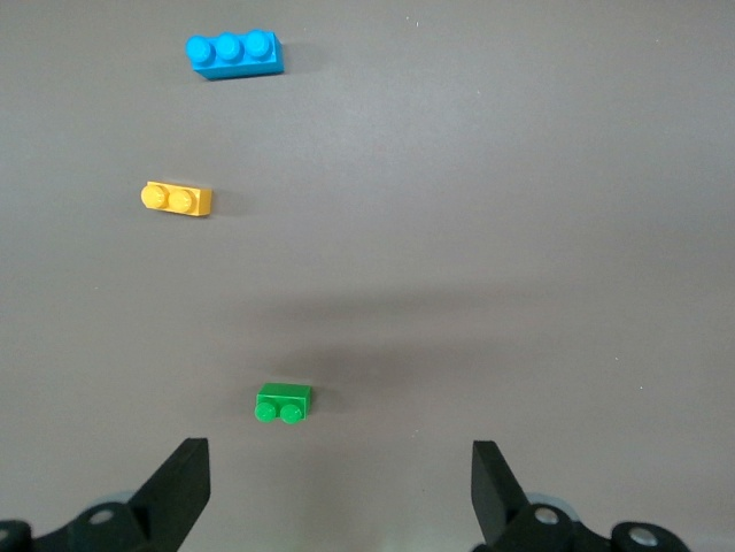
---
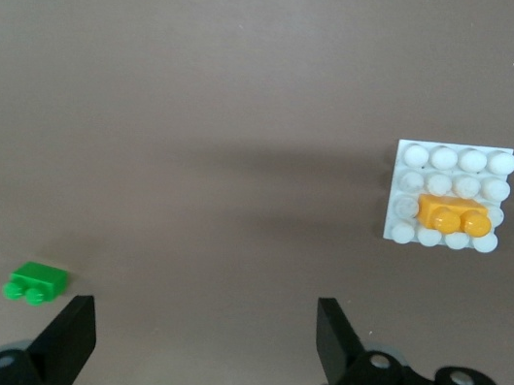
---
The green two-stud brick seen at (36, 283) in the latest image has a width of 0.074 m.
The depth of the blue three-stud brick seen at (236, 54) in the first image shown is 0.471 m.
